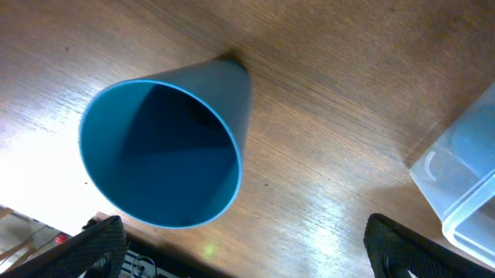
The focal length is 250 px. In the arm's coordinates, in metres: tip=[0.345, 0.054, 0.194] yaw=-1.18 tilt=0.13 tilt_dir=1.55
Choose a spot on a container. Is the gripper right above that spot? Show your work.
Container: at (452, 172)
Where the gripper would land: (269, 98)
Gap right in the image ≈ 0.178 m
Gap up in the image ≈ -0.051 m
Image right, in the arm's axes = (cos(yaw), sin(yaw)) = (cos(-1.18), sin(-1.18)) = (0.381, -0.925)
Image up, in the arm's axes = (-sin(yaw), cos(yaw)) = (0.925, 0.381)
Move = gap right · image right + gap up · image up = 0.178 · (0.381, -0.925) + (-0.051) · (0.925, 0.381) = (0.021, -0.184) m
Goal = tip + move = (0.345, 0.054) + (0.021, -0.184) = (0.366, -0.130) m
Length of the move = √(0.021² + (-0.184)²) = 0.185 m
Lined up (within 0.02 m)? 0.185 ≥ 0.02, so no
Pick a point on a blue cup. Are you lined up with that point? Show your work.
Blue cup: at (165, 120)
Where the gripper would land: (269, 98)
Gap right in the image ≈ -0.092 m
Gap up in the image ≈ -0.009 m
Image right, in the arm's axes = (cos(yaw), sin(yaw)) = (cos(-1.18), sin(-1.18)) = (0.381, -0.925)
Image up, in the arm's axes = (-sin(yaw), cos(yaw)) = (0.925, 0.381)
Move = gap right · image right + gap up · image up = -0.092 · (0.381, -0.925) + (-0.009) · (0.925, 0.381) = (-0.043, 0.082) m
Goal = tip + move = (0.345, 0.054) + (-0.043, 0.082) = (0.302, 0.136) m
Length of the move = √((-0.043)² + 0.082²) = 0.093 m
Lined up (within 0.02 m)? 0.093 ≥ 0.02, so no
